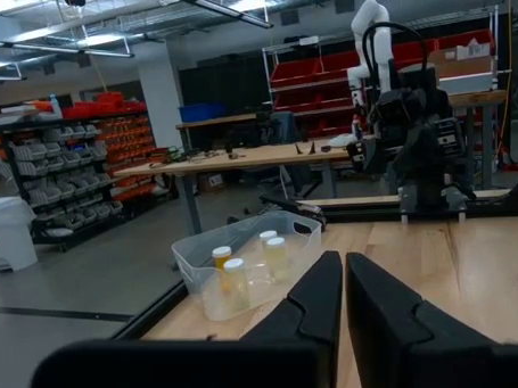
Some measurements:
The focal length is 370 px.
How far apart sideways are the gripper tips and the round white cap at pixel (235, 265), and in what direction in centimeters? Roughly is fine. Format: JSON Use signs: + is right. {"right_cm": -11}
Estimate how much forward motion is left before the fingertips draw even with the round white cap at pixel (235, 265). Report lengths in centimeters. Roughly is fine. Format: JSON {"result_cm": 33}
